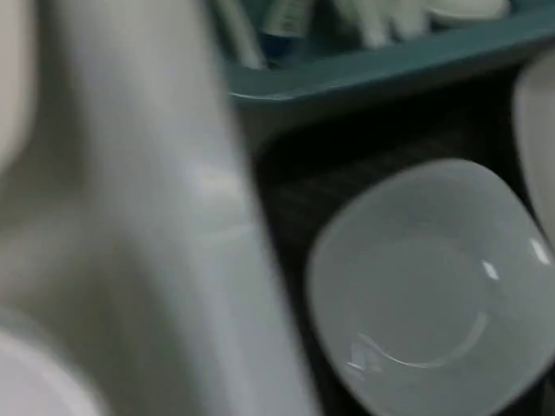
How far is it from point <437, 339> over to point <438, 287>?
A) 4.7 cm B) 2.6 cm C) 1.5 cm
B) 2.6 cm
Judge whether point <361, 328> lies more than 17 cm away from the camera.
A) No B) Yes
B) Yes
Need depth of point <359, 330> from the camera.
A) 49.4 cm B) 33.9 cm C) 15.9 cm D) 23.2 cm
B) 33.9 cm
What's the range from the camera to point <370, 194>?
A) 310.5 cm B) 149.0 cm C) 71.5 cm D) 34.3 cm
D) 34.3 cm
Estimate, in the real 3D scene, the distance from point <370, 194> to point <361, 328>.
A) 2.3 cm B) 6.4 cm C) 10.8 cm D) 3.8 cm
B) 6.4 cm
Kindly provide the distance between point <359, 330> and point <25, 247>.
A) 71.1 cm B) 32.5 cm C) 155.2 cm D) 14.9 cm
D) 14.9 cm
